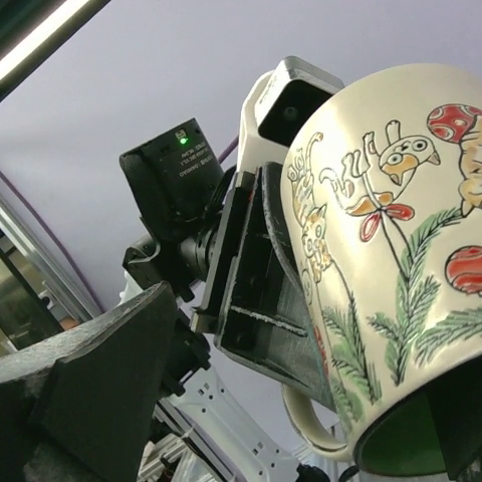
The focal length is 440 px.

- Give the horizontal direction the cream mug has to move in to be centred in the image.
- Left
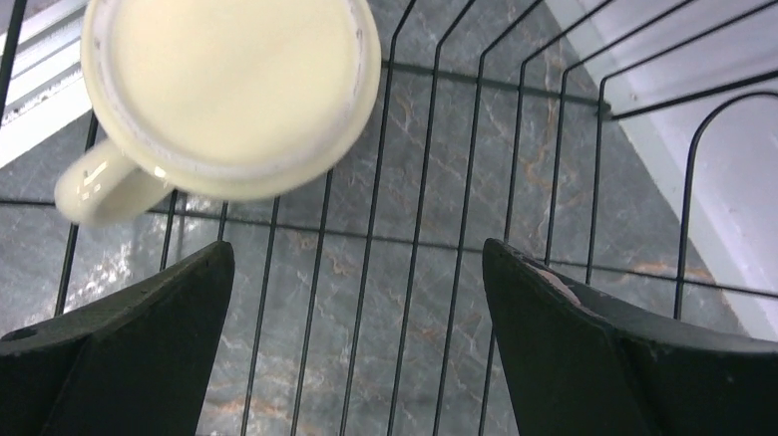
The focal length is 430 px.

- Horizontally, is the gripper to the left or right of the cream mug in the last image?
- Right
